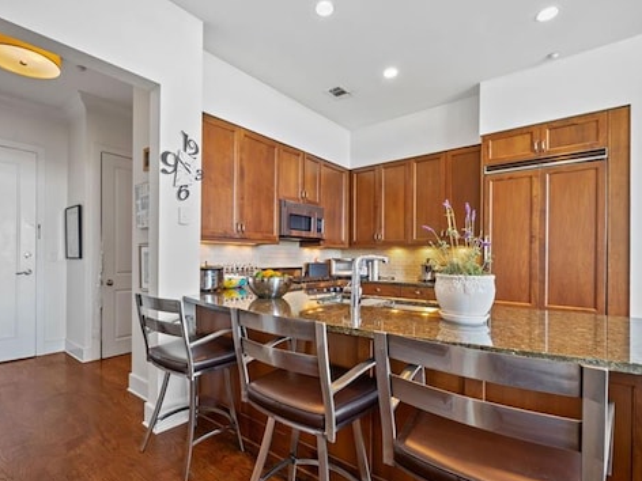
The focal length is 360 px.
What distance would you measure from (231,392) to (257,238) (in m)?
1.65

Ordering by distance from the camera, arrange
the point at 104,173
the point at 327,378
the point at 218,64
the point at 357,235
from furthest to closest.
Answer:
1. the point at 357,235
2. the point at 104,173
3. the point at 218,64
4. the point at 327,378

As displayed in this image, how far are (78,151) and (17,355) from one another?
93.6 inches

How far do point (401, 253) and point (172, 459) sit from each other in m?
3.60

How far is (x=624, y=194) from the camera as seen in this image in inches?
120

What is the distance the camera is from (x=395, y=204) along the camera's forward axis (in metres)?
4.56

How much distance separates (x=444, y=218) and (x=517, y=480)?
11.4 ft

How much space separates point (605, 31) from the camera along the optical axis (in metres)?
3.01

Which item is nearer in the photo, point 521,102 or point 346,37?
point 346,37

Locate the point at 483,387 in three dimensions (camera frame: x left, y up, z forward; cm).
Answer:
(-59, -55, 133)

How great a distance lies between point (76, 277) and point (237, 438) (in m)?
3.00

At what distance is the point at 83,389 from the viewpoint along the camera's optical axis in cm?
286

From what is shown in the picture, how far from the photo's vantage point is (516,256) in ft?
11.3

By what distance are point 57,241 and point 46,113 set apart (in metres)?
1.48

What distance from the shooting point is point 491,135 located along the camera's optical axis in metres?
3.69

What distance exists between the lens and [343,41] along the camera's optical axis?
9.94 feet

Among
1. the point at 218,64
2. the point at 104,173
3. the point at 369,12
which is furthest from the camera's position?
the point at 104,173

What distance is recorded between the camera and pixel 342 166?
16.3 feet

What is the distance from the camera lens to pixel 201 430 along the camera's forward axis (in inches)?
90.2

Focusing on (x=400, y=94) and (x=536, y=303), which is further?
(x=400, y=94)

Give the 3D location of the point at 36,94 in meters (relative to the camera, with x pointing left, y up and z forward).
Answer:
(3.03, 1.54, 3.61)

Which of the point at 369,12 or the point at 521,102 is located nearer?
the point at 369,12

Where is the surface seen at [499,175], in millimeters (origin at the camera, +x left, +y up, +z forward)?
(-1704, 611, 3611)
